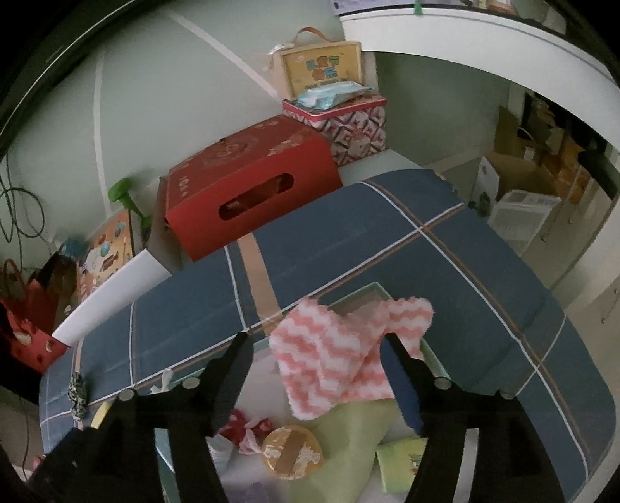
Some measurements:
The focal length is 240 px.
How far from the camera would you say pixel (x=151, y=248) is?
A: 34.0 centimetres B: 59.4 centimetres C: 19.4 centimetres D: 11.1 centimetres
A

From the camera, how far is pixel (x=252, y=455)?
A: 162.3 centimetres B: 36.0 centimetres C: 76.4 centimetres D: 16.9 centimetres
D

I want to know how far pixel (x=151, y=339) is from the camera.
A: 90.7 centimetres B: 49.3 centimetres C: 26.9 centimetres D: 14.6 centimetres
C

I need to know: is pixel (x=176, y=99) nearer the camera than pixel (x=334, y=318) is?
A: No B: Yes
A

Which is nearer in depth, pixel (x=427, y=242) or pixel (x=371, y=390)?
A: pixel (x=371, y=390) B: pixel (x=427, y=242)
A

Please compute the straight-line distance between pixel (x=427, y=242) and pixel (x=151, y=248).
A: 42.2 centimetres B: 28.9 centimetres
A

